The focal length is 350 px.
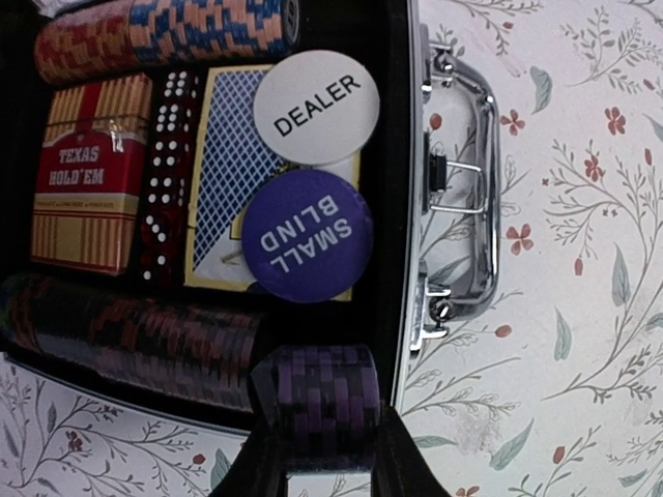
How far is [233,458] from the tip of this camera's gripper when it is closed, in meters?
0.093

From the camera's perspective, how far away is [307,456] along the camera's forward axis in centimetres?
7.6

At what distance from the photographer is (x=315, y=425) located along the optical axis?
0.258 feet

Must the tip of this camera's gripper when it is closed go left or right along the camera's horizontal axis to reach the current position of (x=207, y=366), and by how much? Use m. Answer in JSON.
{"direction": "left", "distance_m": 0.040}

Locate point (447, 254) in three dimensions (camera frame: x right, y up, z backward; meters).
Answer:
(0.050, -0.005, -0.144)

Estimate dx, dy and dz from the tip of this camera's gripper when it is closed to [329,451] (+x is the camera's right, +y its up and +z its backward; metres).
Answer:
(0.000, 0.000, 0.016)

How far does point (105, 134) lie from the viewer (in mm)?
133

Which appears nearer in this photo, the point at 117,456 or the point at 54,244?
the point at 54,244

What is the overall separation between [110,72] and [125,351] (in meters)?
0.128

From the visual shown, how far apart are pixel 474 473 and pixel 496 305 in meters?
0.087

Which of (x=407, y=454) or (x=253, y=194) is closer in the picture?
(x=407, y=454)

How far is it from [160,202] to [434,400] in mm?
147

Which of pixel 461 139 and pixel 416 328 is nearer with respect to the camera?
pixel 416 328

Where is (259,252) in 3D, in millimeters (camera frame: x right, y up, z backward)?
(-24, -3, -121)

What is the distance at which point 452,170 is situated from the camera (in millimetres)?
145

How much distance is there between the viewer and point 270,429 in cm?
7.7

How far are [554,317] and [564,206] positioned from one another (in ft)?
0.171

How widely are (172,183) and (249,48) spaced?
6.3 centimetres

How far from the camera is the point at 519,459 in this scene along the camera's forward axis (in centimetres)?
13.8

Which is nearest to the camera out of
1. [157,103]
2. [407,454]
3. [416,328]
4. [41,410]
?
[407,454]

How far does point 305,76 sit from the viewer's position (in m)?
0.122

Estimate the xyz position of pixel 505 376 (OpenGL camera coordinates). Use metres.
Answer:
(0.081, -0.061, -0.141)

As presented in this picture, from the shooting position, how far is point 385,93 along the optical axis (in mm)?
117

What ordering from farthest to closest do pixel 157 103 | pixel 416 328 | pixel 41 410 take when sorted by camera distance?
pixel 41 410
pixel 157 103
pixel 416 328

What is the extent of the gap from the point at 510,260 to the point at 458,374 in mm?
55

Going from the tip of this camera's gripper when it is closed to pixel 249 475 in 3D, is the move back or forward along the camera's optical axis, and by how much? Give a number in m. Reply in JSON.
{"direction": "back", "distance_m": 0.035}

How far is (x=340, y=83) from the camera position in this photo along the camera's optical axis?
0.395 feet
